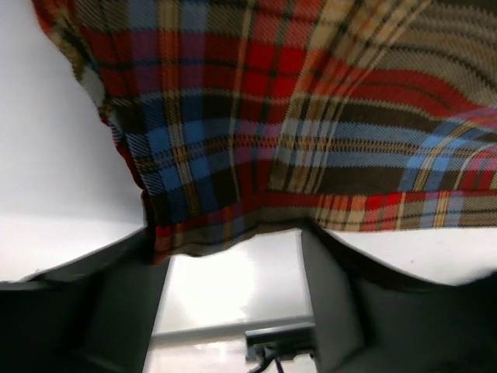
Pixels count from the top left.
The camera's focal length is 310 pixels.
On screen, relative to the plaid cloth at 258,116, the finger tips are lower.
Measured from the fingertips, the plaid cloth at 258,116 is 6.2 cm away.
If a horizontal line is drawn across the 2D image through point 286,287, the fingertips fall above it.
